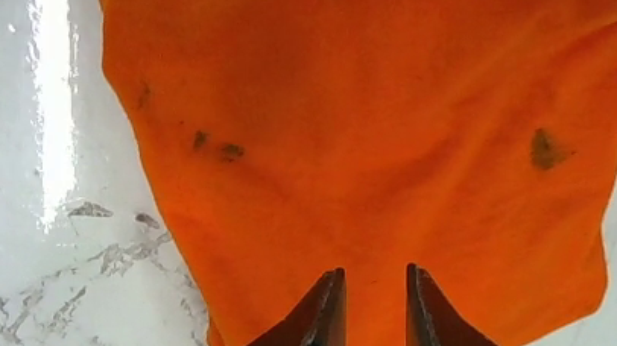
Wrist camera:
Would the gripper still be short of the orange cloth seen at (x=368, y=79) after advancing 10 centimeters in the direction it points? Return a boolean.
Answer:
false
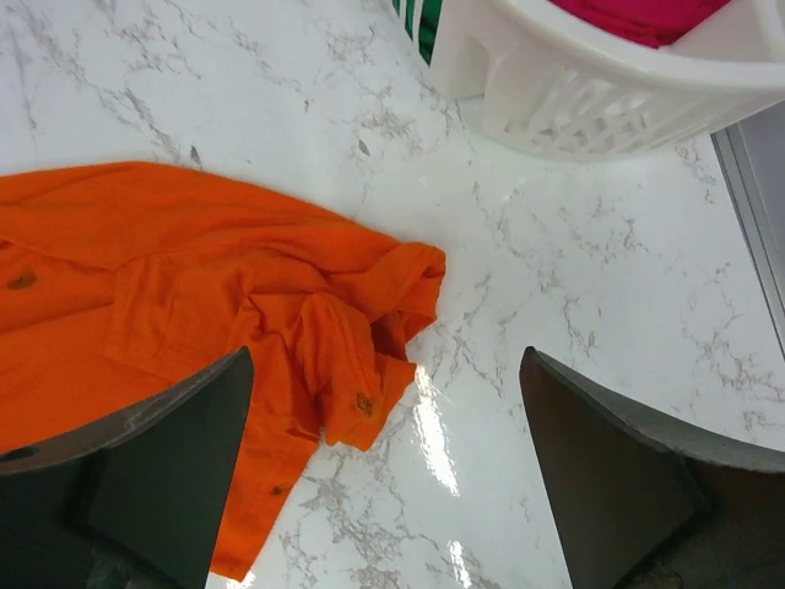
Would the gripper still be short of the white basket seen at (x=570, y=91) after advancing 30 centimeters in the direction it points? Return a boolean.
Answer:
false
